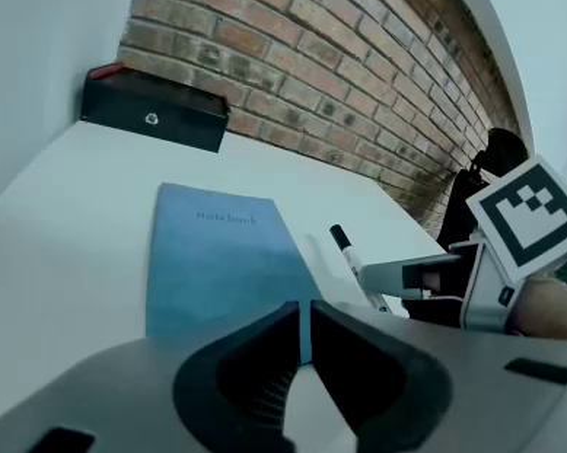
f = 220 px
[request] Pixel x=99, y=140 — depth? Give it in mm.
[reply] around 253 millimetres
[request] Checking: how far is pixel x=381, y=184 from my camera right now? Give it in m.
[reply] around 0.787 metres
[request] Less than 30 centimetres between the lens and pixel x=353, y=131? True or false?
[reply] false
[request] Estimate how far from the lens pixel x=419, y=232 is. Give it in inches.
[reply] around 20.8 inches
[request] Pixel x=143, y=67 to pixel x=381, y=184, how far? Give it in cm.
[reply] around 81.7 centimetres
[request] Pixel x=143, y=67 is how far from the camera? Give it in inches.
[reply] around 13.3 inches
